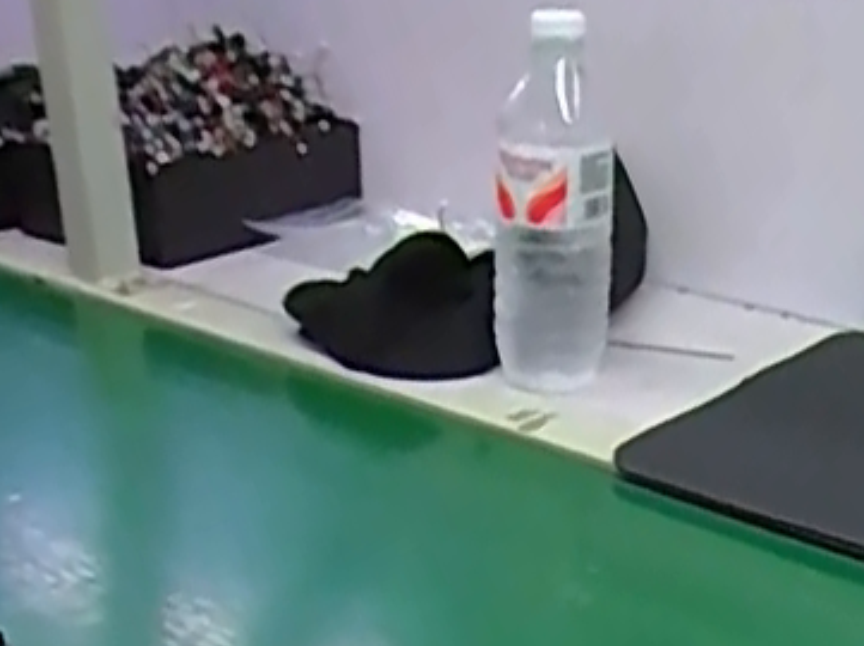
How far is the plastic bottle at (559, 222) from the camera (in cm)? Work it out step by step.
Endpoints: (557, 9), (552, 391)
Actual size ~ 24.0 cm
Apparent size = sqrt((557 - 552)**2 + (391 - 9)**2) = 382 px
Focal length ~ 1370 px
Depth = focal length * actual size / apparent size = 1370 * 24.0 / 382 = 86.1 cm
